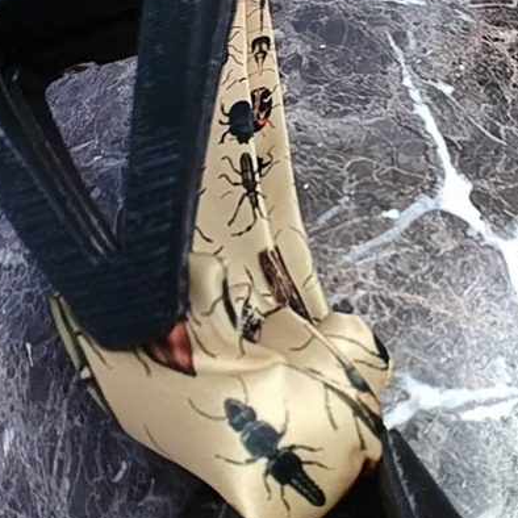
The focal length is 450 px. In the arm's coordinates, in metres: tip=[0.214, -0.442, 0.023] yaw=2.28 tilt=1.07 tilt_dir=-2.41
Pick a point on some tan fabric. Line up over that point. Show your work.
Tan fabric: pixel (266, 404)
Going straight down, the gripper lands at: (316, 451)
Error right in the picture ≈ -0.007 m
Error up in the picture ≈ 0.004 m
Picture right, in the arm's axes = (cos(yaw), sin(yaw)) = (cos(2.28), sin(2.28)) = (-0.651, 0.759)
Picture up, in the arm's axes = (-sin(yaw), cos(yaw)) = (-0.759, -0.651)
Move = error right · picture right + error up · picture up = -0.007 · (-0.651, 0.759) + 0.004 · (-0.759, -0.651) = (0.002, -0.008) m
New position = tip + move = (0.214, -0.442) + (0.002, -0.008) = (0.216, -0.450) m
Distance to move = √(0.002² + (-0.008)²) = 0.008 m
Already lined up (within 0.02 m)? 0.008 < 0.02, so yes
